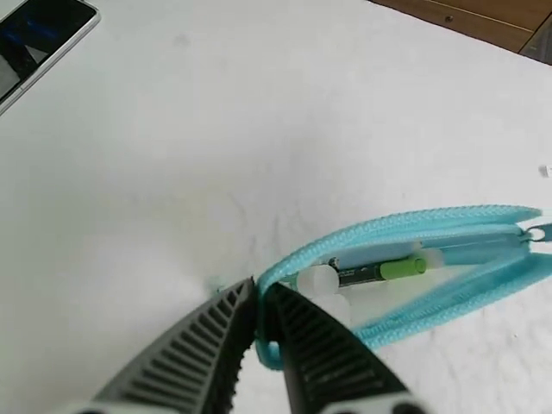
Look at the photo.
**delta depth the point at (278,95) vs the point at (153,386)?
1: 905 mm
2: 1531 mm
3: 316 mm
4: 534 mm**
3

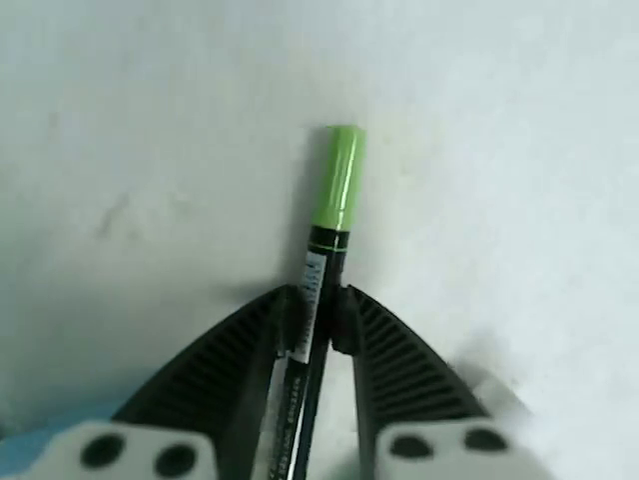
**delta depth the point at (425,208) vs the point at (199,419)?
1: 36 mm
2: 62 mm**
2

